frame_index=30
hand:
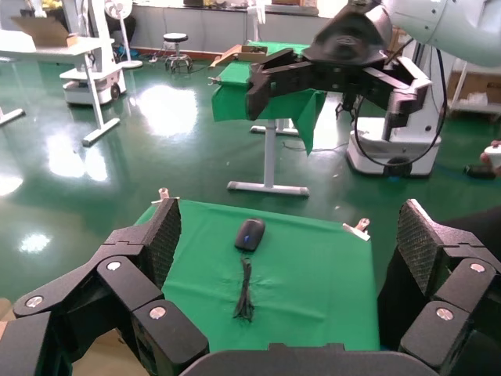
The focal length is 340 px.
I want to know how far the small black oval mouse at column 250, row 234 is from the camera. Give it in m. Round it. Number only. 0.9
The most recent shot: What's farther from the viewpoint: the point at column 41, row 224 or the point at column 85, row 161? point at column 85, row 161
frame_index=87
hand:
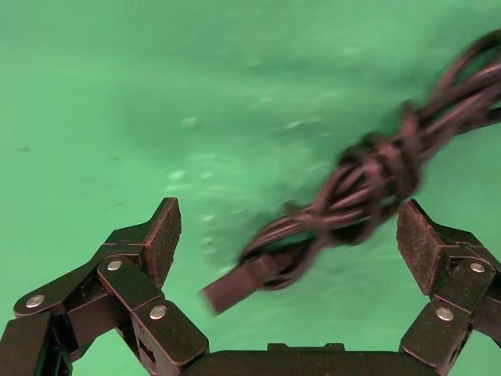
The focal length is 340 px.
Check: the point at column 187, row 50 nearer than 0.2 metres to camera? Yes
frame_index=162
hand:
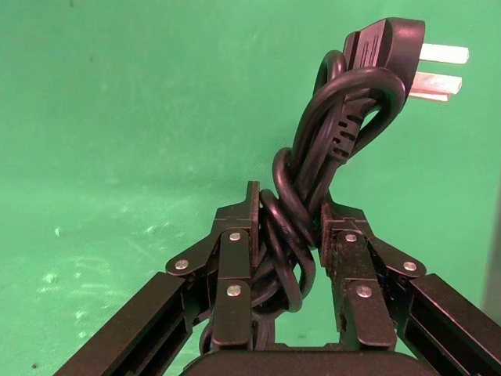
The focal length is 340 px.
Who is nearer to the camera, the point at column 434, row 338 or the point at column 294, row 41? point at column 434, row 338
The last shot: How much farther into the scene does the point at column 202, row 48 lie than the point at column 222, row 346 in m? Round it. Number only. 0.1
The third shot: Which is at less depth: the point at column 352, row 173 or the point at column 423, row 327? point at column 423, row 327
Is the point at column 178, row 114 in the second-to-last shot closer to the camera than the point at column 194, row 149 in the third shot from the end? Yes
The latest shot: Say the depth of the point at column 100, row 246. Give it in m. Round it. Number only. 0.2
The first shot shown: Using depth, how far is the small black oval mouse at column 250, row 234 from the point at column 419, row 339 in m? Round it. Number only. 0.8
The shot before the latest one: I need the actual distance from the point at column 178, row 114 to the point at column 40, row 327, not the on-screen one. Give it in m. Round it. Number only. 0.1
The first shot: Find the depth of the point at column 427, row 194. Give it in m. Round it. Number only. 2.2
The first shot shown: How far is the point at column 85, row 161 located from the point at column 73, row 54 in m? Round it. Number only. 0.8
